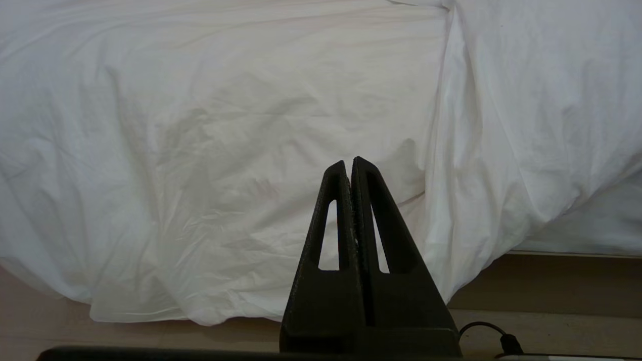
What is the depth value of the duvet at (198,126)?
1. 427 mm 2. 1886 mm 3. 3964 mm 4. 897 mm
1

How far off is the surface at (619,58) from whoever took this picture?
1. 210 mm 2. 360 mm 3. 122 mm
2

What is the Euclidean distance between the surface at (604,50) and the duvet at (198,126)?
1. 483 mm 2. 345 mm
1

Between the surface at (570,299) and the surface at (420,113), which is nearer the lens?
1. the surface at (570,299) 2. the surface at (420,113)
2

